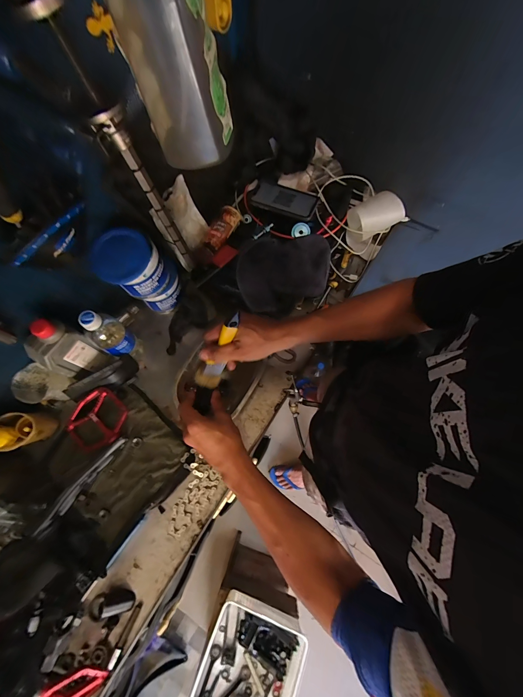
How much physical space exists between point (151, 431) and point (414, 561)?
0.491 meters

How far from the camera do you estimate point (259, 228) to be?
2.107 feet

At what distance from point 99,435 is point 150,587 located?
28.4 centimetres

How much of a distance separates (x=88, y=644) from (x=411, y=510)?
59.8cm

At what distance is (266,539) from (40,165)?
1.794ft

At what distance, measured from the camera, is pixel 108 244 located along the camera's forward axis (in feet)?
1.517

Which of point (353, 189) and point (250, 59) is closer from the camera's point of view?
point (250, 59)

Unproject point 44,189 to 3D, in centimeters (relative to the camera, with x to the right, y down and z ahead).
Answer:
(-26.7, -19.5, 34.3)

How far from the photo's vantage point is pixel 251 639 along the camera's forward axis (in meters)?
0.796

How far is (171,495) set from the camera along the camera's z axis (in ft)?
1.732

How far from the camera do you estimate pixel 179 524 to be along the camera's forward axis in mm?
513

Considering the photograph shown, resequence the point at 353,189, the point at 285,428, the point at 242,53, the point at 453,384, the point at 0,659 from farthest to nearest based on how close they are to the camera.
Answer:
1. the point at 285,428
2. the point at 353,189
3. the point at 242,53
4. the point at 0,659
5. the point at 453,384

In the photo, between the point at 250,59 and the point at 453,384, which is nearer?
the point at 453,384

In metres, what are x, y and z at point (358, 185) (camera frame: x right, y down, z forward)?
(0.235, -0.393, 0.672)

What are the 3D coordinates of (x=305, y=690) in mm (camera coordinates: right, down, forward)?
(173, 1337, 1091)

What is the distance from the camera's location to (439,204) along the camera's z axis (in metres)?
0.627

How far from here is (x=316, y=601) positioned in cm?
32.5

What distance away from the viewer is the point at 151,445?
1.848 feet

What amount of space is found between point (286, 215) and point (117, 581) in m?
0.791

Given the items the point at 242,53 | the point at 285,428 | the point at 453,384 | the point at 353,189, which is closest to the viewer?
the point at 453,384

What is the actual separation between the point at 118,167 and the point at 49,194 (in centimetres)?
12.5

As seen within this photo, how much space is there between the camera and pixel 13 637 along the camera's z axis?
1.407 ft

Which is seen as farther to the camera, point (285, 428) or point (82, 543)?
point (285, 428)
